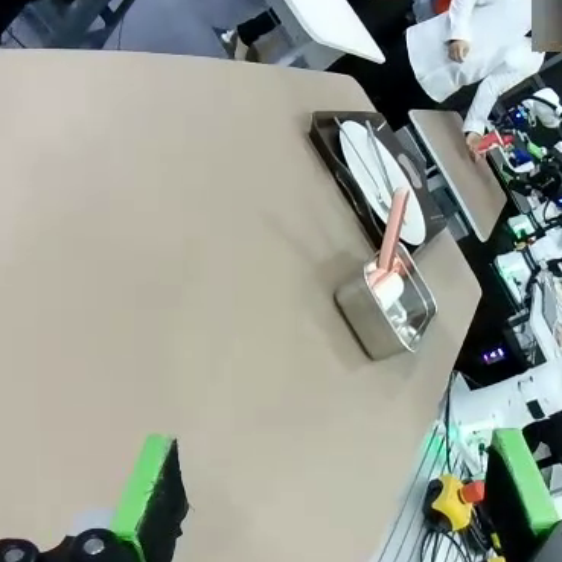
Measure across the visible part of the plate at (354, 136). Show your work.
Real size ≈ 26.1 cm
Opposite edges: (348, 120), (419, 245)
Size in the image = √((419 - 348)² + (245 - 120)²) = 144 px
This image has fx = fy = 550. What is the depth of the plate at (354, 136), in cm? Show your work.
Depth = focal length · real size / size in the image = 550 · 26.1 / 144 = 99.7 cm
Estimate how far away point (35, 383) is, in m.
0.32
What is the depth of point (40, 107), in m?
0.42
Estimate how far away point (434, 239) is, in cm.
114.6
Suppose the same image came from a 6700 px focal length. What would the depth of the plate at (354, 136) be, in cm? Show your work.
Depth = focal length · real size / size in the image = 6700 · 26.1 / 144 = 1214.4 cm
